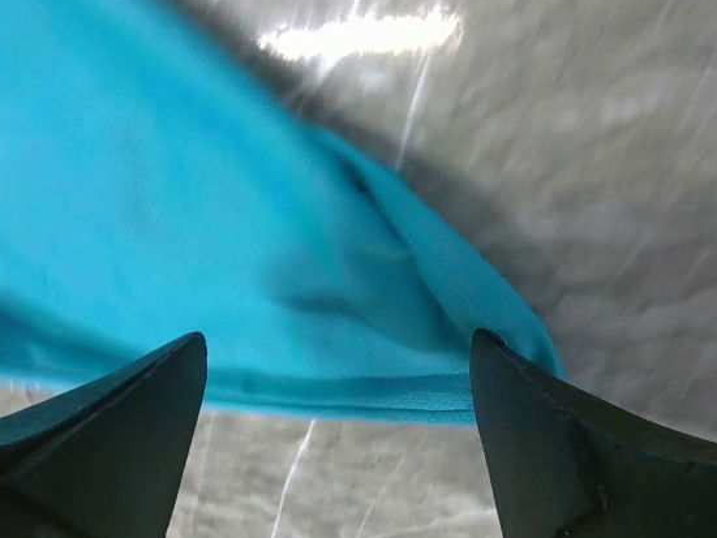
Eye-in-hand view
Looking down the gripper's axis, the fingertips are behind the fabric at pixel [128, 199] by 5.6 cm.
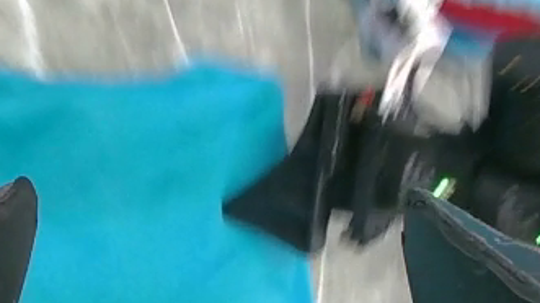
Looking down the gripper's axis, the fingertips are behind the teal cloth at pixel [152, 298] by 8.4 cm.
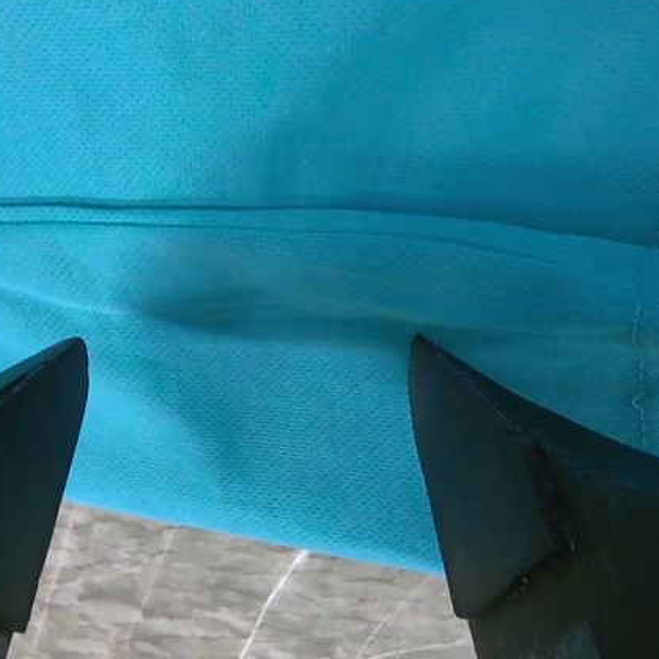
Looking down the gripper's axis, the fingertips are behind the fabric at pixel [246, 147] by 3.0 cm.
